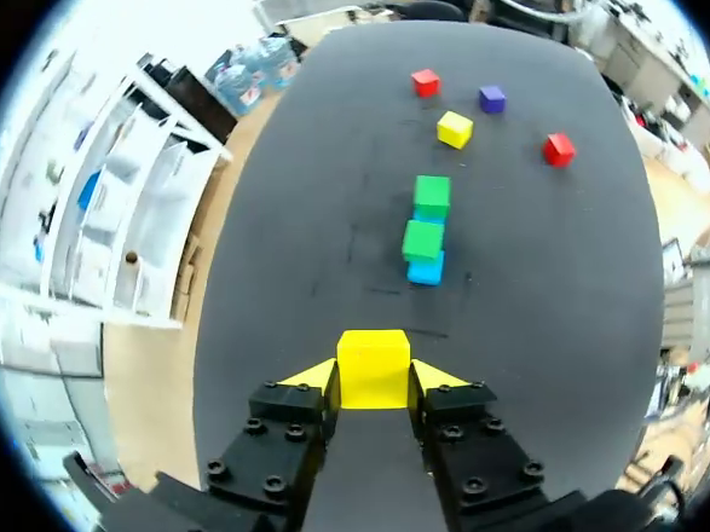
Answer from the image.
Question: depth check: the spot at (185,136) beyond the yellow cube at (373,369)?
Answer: Yes.

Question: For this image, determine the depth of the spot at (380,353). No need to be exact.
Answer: 101 millimeters.

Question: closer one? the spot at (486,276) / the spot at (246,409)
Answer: The spot at (486,276).

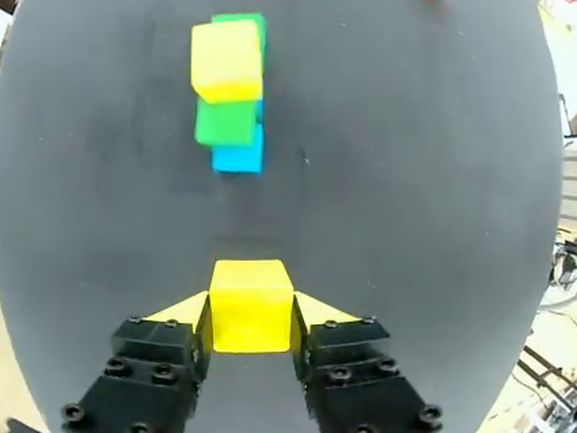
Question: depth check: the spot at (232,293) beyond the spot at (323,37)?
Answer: No.

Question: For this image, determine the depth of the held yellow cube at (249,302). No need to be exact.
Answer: 101 millimeters.

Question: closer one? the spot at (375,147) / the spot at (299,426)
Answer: The spot at (375,147).

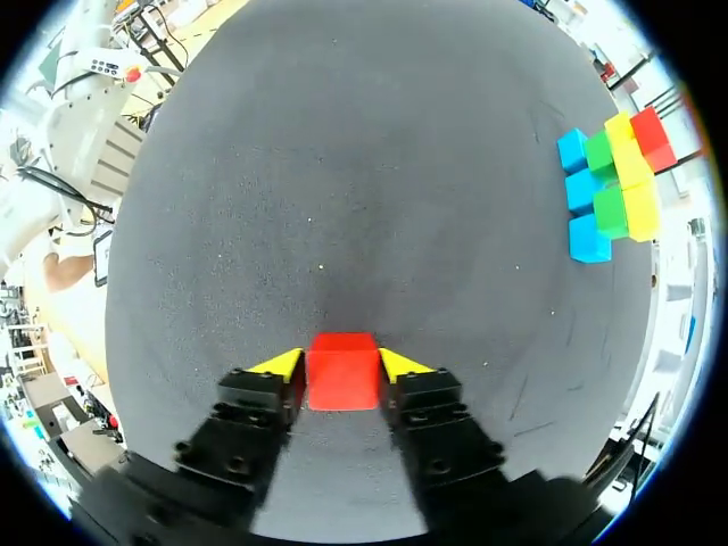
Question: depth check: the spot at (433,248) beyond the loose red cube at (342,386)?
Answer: Yes.

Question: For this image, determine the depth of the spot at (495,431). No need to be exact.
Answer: 118 millimeters.

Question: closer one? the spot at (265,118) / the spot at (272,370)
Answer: The spot at (272,370).

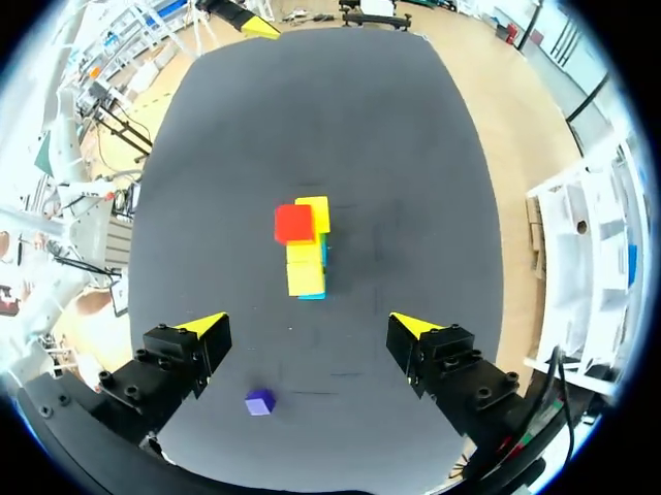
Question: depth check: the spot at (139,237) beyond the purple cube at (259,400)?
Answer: Yes.

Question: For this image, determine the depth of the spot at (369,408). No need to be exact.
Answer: 241 millimeters.

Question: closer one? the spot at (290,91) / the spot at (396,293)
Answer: The spot at (396,293).

